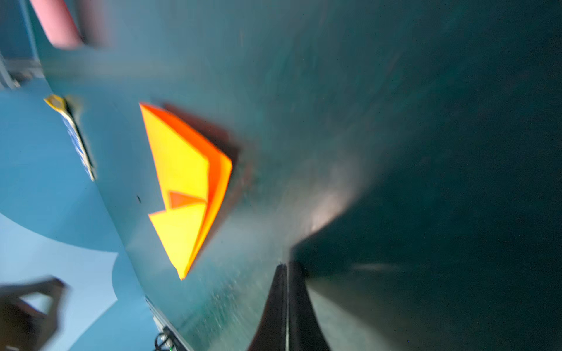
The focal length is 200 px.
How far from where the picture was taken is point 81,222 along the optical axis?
570mm

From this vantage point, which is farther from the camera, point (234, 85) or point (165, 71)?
point (165, 71)

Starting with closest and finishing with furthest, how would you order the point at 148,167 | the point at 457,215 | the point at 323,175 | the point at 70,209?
the point at 457,215 < the point at 323,175 < the point at 148,167 < the point at 70,209

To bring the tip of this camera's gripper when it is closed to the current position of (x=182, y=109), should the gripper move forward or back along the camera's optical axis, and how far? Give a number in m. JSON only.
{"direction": "forward", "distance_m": 0.018}

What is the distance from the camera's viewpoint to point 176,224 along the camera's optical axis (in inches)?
6.05

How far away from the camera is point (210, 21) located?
0.257 ft

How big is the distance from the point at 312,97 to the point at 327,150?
0.017m

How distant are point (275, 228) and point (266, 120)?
0.048 metres

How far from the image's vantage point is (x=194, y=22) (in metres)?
0.084

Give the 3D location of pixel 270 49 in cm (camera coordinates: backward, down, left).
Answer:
(-6.5, -3.5, 0.5)

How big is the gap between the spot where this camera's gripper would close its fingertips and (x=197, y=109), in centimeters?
8.9

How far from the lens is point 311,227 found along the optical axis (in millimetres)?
78

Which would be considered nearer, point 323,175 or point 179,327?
point 323,175

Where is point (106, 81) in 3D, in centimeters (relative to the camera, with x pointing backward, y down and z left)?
(-19.4, -7.5, 17.6)

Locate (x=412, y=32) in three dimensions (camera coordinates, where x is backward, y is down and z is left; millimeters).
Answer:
(-42, -26, -28)

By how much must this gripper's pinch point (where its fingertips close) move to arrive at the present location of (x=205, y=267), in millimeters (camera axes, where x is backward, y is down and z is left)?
(-81, 37, 68)

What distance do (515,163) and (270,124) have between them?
6.4 centimetres

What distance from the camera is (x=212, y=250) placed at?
15.3cm

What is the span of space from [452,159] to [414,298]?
43mm

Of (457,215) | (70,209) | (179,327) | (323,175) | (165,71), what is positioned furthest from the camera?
(70,209)

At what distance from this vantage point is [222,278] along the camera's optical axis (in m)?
0.158

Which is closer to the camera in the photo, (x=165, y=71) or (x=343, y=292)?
(x=343, y=292)

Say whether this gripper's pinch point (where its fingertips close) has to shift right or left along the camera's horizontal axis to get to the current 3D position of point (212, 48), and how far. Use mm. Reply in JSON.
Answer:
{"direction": "left", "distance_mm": 29}

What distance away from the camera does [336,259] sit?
0.075m

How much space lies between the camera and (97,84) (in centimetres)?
22.0

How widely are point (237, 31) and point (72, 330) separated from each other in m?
0.873

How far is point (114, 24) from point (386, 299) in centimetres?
21.6
